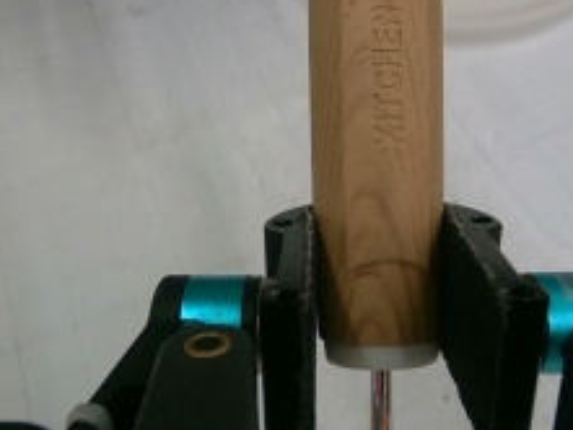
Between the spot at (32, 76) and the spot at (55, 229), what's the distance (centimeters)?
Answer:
~9.9 cm.
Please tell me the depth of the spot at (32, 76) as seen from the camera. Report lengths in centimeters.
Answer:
~30.6 cm.
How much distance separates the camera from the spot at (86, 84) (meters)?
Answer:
~0.302 m.
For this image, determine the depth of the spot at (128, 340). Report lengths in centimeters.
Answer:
~22.8 cm.
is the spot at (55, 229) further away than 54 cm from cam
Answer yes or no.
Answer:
No.
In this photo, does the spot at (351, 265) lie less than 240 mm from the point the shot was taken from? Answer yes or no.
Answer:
Yes.
